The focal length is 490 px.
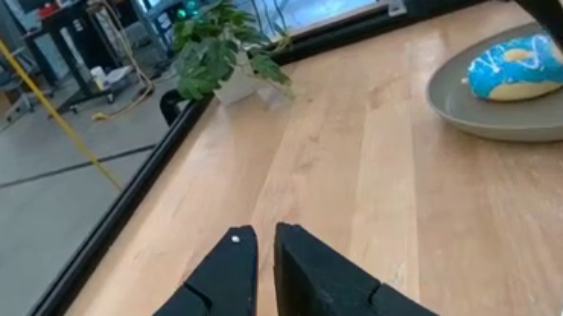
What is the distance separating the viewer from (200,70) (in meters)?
0.67

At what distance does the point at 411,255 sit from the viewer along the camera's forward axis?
338 mm

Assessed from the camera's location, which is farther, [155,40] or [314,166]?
[155,40]

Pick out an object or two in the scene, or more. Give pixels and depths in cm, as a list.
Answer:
- blue donut (516,66): 42.6 cm

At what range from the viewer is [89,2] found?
13.856ft

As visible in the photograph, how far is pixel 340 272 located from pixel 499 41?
49.4cm

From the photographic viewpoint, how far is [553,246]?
0.30 meters

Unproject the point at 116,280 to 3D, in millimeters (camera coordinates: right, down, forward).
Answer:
(-154, 114, 443)

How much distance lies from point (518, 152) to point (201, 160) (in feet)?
1.12

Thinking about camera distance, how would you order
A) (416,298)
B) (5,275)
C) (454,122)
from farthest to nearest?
(5,275), (454,122), (416,298)

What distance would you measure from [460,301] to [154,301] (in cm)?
23.1

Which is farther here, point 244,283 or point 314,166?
point 314,166

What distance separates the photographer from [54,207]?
2.81 m

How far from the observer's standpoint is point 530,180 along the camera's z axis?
14.16 inches

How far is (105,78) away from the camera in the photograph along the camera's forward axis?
14.688 feet

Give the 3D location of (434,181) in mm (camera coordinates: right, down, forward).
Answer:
(115, 18, 397)

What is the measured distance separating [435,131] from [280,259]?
1.267ft

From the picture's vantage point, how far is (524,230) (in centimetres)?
32.3
